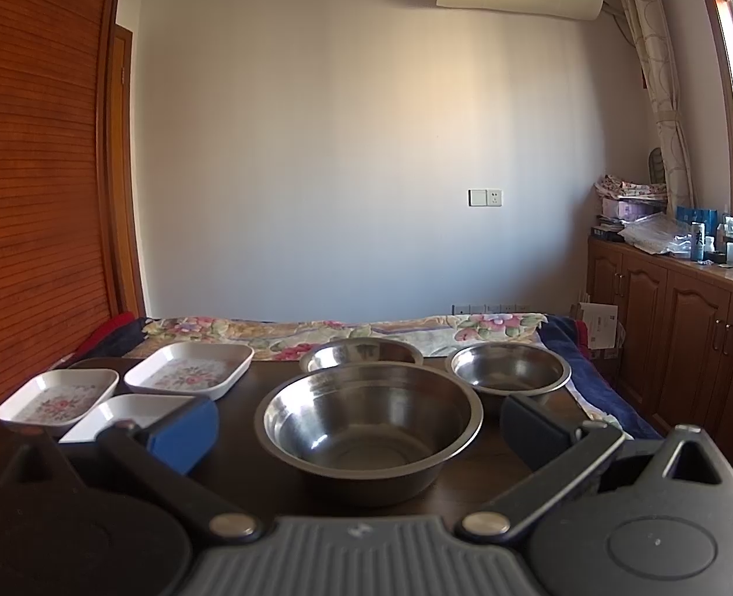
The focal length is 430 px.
[request] how far away is the surface at column 127, row 51 from the surface at column 440, row 179
Options: 9 ft | 13 ft | 4 ft | 6 ft
[reply] 6 ft
[request] how far away is the surface at column 440, row 461 from the surface at column 218, row 389
In feet, please. Roughly is fine.
[reply] 1 ft
[request] how far away is the surface at column 162, row 158 from the surface at column 507, row 231
Options: 6 ft | 3 ft
[reply] 6 ft
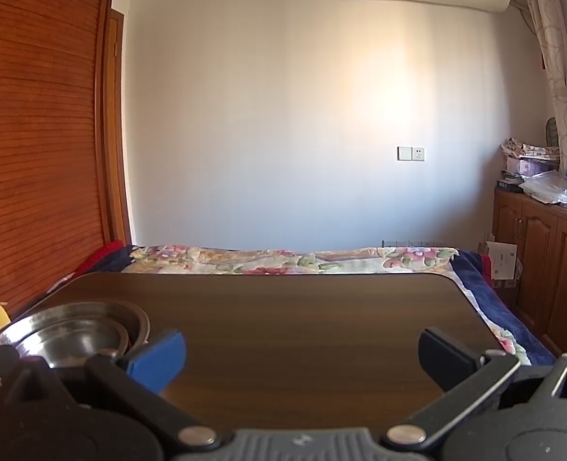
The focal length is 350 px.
[request] how far away is the surface at column 331, row 66 from the surface at column 88, row 257
Options: 6 ft | 3 ft
[reply] 6 ft
[request] how far away is the surface at column 462, row 64 from the surface at column 265, row 318
Options: 4 ft | 7 ft
[reply] 7 ft
[request] how far away is the surface at column 219, row 214 from the surface at column 453, row 65
Options: 1 ft | 2 ft | 6 ft | 3 ft
[reply] 6 ft
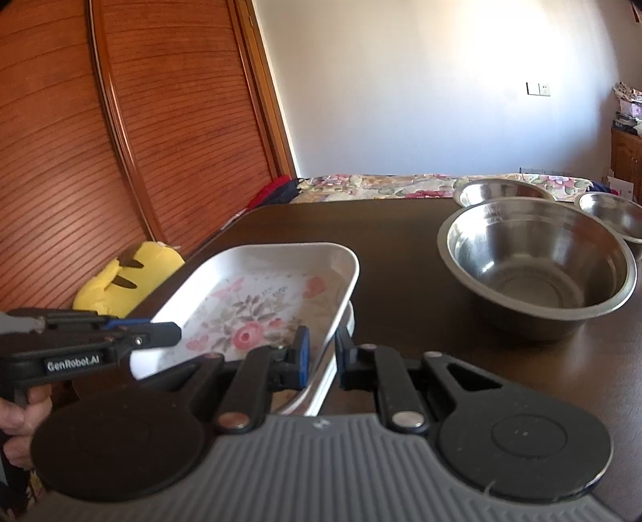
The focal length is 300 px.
[request] how far away is the surface at column 275, row 19 from the surface at column 211, row 184
Options: 9 ft | 6 ft
[reply] 6 ft
[request] how far away is the surface at column 238, row 138 from the surface at column 287, row 510
Options: 4 ft | 6 ft
[reply] 4 ft
[request] how far away is the surface at column 120, row 274 from the surface at column 277, row 233
Options: 2 ft | 3 ft
[reply] 2 ft
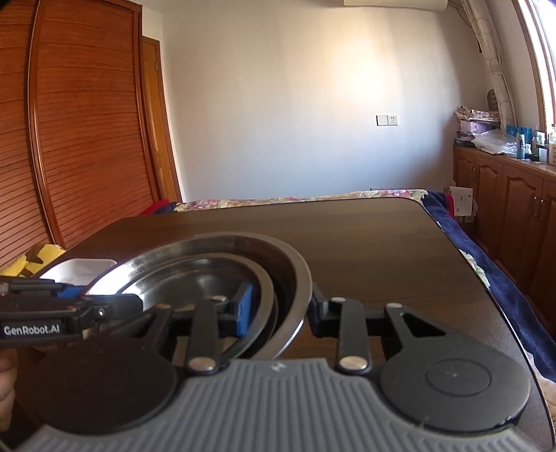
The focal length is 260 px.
[request] how far away is the surface at column 351, row 90 from the surface at column 403, row 312
Options: 7 ft | 4 ft
[reply] 7 ft
[request] how far away is the surface at column 299, row 8 from the surface at column 295, row 72
In feet, please. Roughly is fine.
[reply] 2 ft
[request] how far away is the surface at column 271, row 193 from the surface at column 124, row 177
Options: 4 ft | 3 ft
[reply] 4 ft
